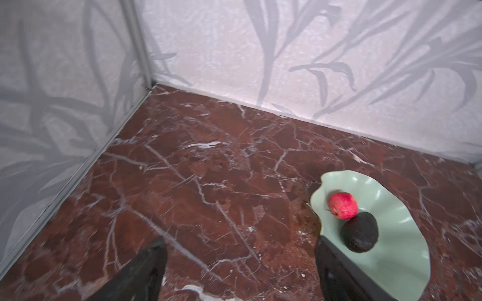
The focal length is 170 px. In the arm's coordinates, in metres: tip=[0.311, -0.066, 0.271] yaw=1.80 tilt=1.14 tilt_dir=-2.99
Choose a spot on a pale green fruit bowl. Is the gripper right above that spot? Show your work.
Pale green fruit bowl: at (407, 234)
Spot straight below the gripper: (213, 278)
Offset right in the picture ≈ 0.392 m
Offset up in the picture ≈ 0.064 m
Picture right, in the arm's axes = (cos(yaw), sin(yaw)) = (cos(1.80), sin(1.80)) = (-0.227, 0.974)
Picture up, in the arm's axes = (-sin(yaw), cos(yaw)) = (-0.974, -0.227)
Move = offset right * picture right + offset up * picture up = 0.392 * (-0.227, 0.974) + 0.064 * (-0.974, -0.227) = (-0.151, 0.367) m
New position = tip + move = (0.311, -0.066) + (-0.151, 0.367) = (0.160, 0.301) m
Length of the move = sqrt((-0.151)^2 + 0.367^2) = 0.397 m
Lined up (within 0.02 m)? 0.397 >= 0.02, so no
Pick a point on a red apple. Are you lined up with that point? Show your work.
Red apple: at (343, 205)
Spot straight below the gripper: (213, 278)
Offset right in the picture ≈ 0.261 m
Offset up in the picture ≈ 0.114 m
Picture right, in the arm's axes = (cos(yaw), sin(yaw)) = (cos(1.80), sin(1.80)) = (-0.227, 0.974)
Picture up, in the arm's axes = (-sin(yaw), cos(yaw)) = (-0.974, -0.227)
Move = offset right * picture right + offset up * picture up = 0.261 * (-0.227, 0.974) + 0.114 * (-0.974, -0.227) = (-0.170, 0.228) m
New position = tip + move = (0.311, -0.066) + (-0.170, 0.228) = (0.141, 0.162) m
Length of the move = sqrt((-0.170)^2 + 0.228^2) = 0.284 m
Lined up (within 0.02 m)? 0.284 >= 0.02, so no
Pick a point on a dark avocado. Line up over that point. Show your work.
Dark avocado: at (359, 232)
Spot straight below the gripper: (213, 278)
Offset right in the picture ≈ 0.275 m
Offset up in the picture ≈ 0.063 m
Picture right, in the arm's axes = (cos(yaw), sin(yaw)) = (cos(1.80), sin(1.80)) = (-0.227, 0.974)
Picture up, in the arm's axes = (-sin(yaw), cos(yaw)) = (-0.974, -0.227)
Move = offset right * picture right + offset up * picture up = 0.275 * (-0.227, 0.974) + 0.063 * (-0.974, -0.227) = (-0.124, 0.254) m
New position = tip + move = (0.311, -0.066) + (-0.124, 0.254) = (0.187, 0.188) m
Length of the move = sqrt((-0.124)^2 + 0.254^2) = 0.283 m
Lined up to begin with (within 0.02 m)? 0.283 >= 0.02, so no
